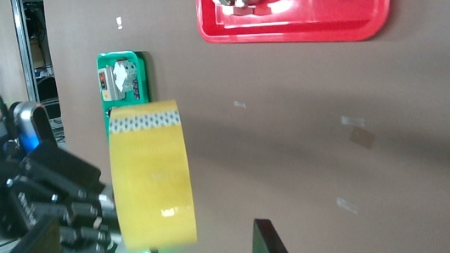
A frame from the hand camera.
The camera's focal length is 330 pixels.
- depth to the tape: 22 cm.
- physical length of the tape: 10 cm.
- width of the tape in scene: 5 cm.
